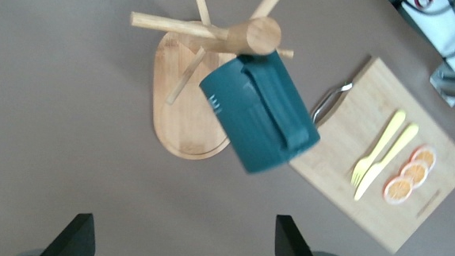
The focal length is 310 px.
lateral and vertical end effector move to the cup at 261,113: Right 2 inches, then up 2 inches.
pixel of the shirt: No shirt visible.
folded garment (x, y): No folded garment in view.
